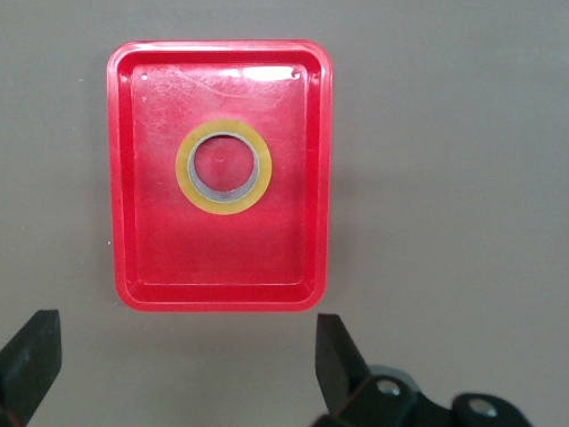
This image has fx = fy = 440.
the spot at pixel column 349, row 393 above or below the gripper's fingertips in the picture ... Below.
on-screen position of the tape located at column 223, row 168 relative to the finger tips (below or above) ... Above.
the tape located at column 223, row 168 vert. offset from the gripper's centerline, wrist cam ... Up by 0.010 metres.
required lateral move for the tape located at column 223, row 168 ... Right.
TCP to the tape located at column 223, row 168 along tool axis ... 0.392 metres.
